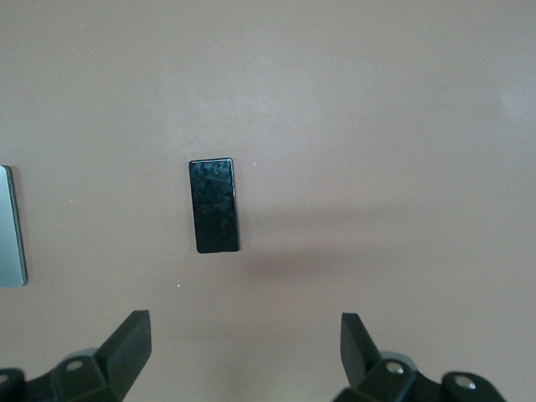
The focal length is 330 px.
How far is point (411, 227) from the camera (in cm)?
54.8
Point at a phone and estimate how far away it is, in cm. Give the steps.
Pixel: (12, 253)
Endpoints: (13, 188), (13, 286)
Size in pixels = 286 − 188 = 98 px
True size ≈ 17.2 cm
Distance from the camera = focal length × true size / size in pixels = 330 × 17.2 / 98 = 57.9 cm
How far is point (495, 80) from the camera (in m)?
0.514
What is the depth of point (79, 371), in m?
0.103
